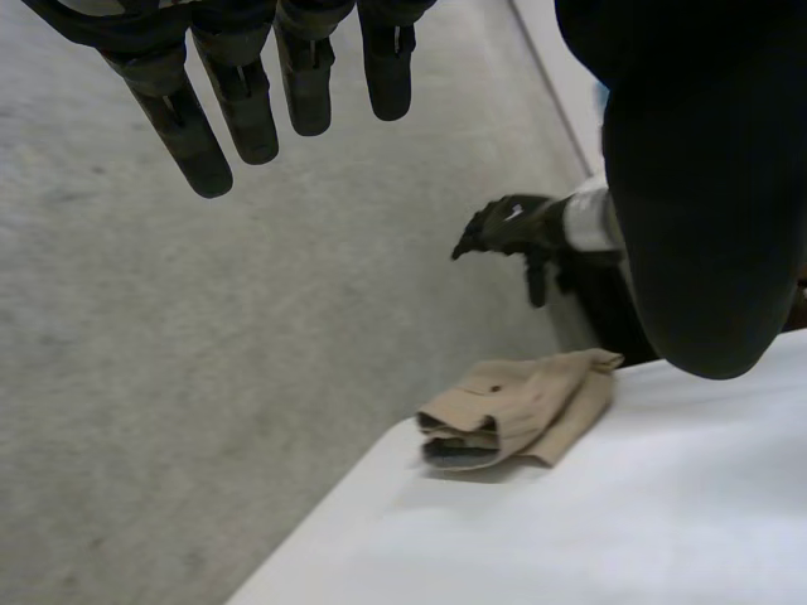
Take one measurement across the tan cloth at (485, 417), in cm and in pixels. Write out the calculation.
Physical span ≈ 24.5 cm
Edge pixels: (418, 425), (607, 403)
Apparent span = √((607 - 418)² + (425 - 403)²) = 190 px
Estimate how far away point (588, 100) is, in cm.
224.4
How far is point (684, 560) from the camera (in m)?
0.365
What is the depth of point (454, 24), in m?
1.837
